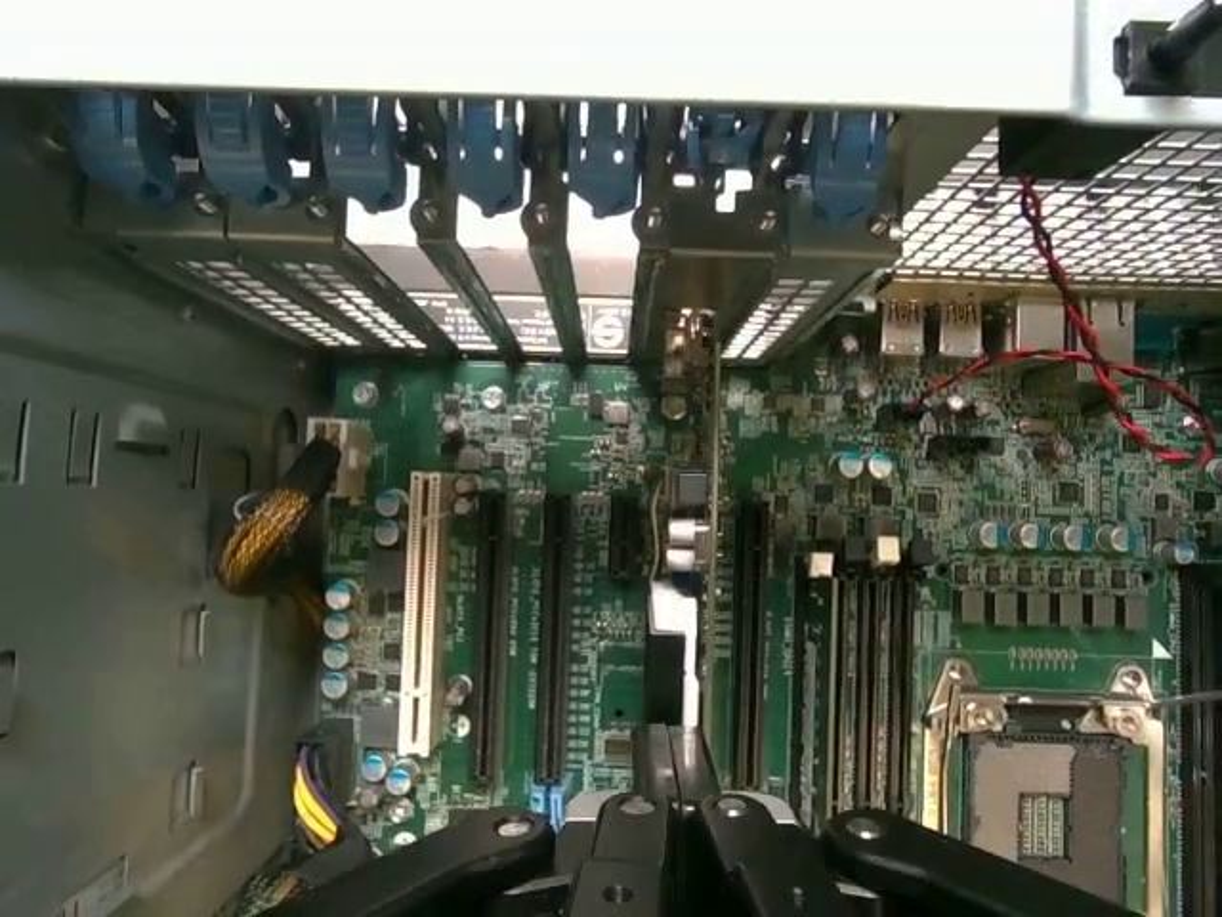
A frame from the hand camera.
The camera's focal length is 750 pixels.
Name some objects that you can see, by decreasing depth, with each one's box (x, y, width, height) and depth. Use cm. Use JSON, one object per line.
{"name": "black PCIe slot", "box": [535, 495, 40, 288], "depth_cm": 23.9}
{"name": "black memory slot", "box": [468, 493, 44, 290], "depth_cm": 23.7}
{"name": "black PCIe slot", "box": [733, 499, 36, 290], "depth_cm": 23.7}
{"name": "cylindrical capacitor", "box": [374, 489, 35, 29], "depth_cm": 23.7}
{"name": "cylindrical capacitor", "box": [325, 579, 34, 32], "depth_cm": 23.5}
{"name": "cylindrical capacitor", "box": [970, 522, 31, 28], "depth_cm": 23.5}
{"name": "cylindrical capacitor", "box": [1008, 522, 33, 28], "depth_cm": 23.4}
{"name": "cylindrical capacitor", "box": [323, 611, 32, 29], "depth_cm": 23.4}
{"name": "cylindrical capacitor", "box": [1153, 541, 44, 24], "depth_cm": 23.4}
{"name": "cylindrical capacitor", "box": [321, 642, 30, 29], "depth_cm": 23.3}
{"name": "cylindrical capacitor", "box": [1050, 523, 35, 29], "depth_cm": 23.3}
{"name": "cylindrical capacitor", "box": [319, 669, 36, 32], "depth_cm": 23.1}
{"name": "white PCI slot", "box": [397, 472, 52, 285], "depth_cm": 22.8}
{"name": "blue plastic latch", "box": [319, 96, 88, 118], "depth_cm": 12.4}
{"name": "blue plastic latch", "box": [71, 90, 107, 114], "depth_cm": 12.2}
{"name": "blue plastic latch", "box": [447, 99, 76, 119], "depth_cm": 12.2}
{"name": "blue plastic latch", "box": [567, 101, 75, 119], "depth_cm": 12.2}
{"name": "blue plastic latch", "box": [195, 94, 97, 114], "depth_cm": 12.1}
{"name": "blue plastic latch", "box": [806, 111, 82, 113], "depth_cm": 12.1}

